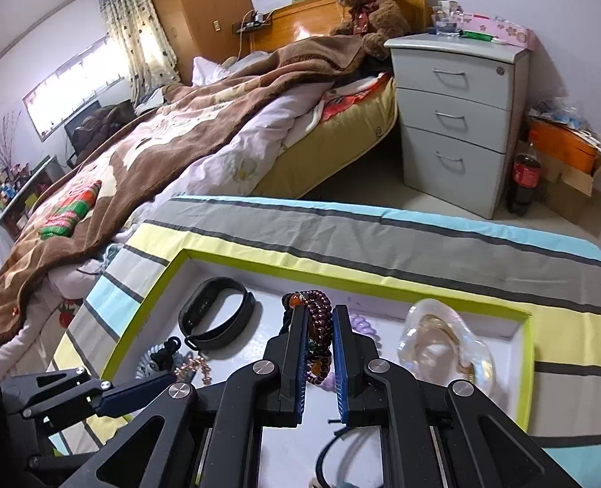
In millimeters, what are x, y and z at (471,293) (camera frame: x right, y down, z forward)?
(122, 36, 166)

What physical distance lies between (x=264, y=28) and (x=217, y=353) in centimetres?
207.0

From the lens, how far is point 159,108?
1574mm

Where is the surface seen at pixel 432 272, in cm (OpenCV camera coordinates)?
(9.9, 2.2, 18.8)

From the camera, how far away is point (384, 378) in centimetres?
7.1

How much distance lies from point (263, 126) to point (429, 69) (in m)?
0.51

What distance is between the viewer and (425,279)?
187 millimetres

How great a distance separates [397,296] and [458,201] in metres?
0.88

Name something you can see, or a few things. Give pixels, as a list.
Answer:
- purple coil tie (366, 329)

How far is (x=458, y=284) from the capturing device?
0.572ft

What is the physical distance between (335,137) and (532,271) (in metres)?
0.68

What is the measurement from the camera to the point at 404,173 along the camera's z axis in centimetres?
97.8

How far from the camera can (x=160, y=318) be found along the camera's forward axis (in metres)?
0.22

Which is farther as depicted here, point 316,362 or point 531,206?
point 531,206

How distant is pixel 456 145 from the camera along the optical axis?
71.7 centimetres

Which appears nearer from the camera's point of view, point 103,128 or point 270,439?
point 270,439

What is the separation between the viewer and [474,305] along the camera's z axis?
132 mm

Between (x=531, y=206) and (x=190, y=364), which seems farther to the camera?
(x=531, y=206)
